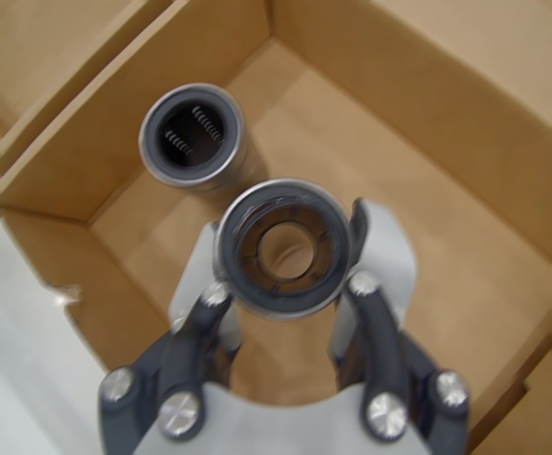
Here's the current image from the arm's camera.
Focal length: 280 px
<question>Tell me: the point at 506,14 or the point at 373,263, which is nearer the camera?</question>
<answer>the point at 373,263</answer>
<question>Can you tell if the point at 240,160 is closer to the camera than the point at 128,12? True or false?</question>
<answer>true</answer>
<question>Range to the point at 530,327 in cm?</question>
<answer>15.5 centimetres</answer>
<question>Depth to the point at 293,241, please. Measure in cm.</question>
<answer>18.5 centimetres</answer>
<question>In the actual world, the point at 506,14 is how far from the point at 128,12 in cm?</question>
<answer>24.9 centimetres</answer>
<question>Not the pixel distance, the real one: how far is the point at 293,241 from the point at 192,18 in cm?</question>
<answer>15.0 centimetres</answer>
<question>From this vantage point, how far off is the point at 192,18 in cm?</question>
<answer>16.3 centimetres</answer>
